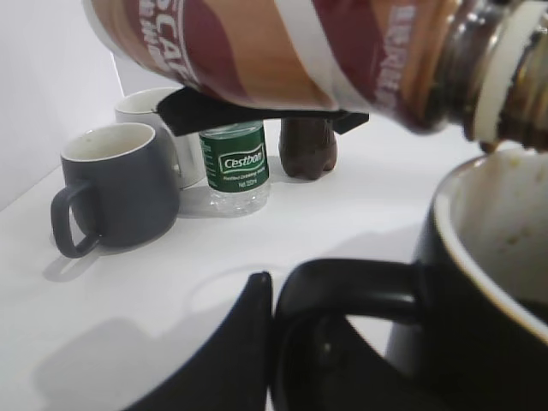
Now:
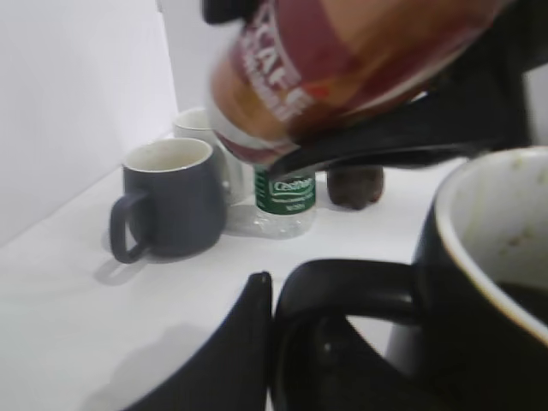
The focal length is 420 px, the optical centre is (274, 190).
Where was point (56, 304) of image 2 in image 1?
[5, 308]
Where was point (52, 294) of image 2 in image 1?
[0, 299]
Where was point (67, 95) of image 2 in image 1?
out of view
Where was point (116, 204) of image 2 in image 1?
[56, 197]
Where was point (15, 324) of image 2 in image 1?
out of view
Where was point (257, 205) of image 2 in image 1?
[210, 186]
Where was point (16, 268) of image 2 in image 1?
out of view
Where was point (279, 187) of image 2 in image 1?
[229, 165]
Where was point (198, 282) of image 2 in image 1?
[154, 270]
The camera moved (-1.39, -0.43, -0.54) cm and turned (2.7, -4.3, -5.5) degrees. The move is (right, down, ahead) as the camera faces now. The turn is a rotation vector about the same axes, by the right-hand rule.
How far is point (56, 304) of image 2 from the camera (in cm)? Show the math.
In image 1: (5, 308)
Lens distortion: small
Without the rotation = (5, 308) rotated by (-2.7, 4.3, 5.5) degrees = (34, 300)
Disparity in x = 34 - 56 = -22 px
Pixels from centre = 34 - 274 = -240 px
Depth = (focal length * move right - pixels from centre * move ahead) / disparity = (420 * (-1.39) - (-240) * (-0.54)) / (-22) = (-583.8 - 129.6) / (-22) = -713.4 / (-22) = 32.4 cm
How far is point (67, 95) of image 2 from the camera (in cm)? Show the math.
In image 1: out of view, so can't triangulate
Estimated depth: about 46.6 cm
